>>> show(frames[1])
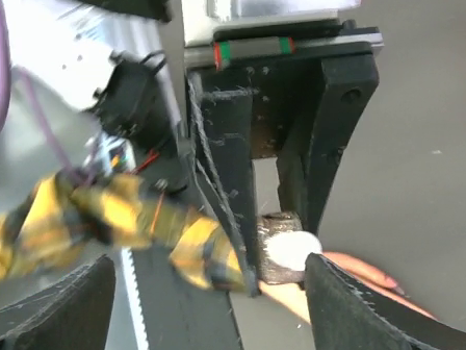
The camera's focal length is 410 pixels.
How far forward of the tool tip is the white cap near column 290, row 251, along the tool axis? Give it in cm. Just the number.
2.1
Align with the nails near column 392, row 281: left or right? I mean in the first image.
right
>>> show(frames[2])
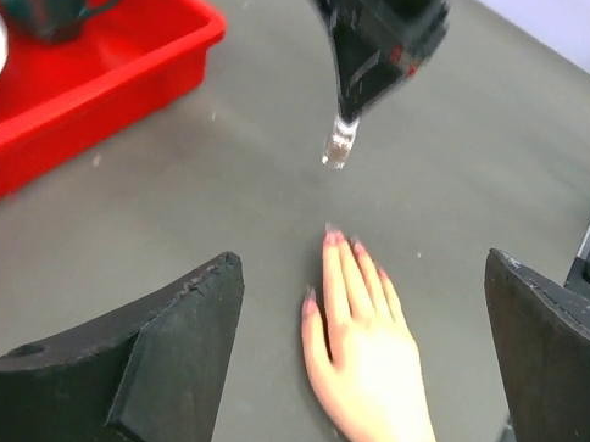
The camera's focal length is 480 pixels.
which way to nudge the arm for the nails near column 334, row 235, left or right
left
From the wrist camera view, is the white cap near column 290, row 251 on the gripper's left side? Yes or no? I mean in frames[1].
no
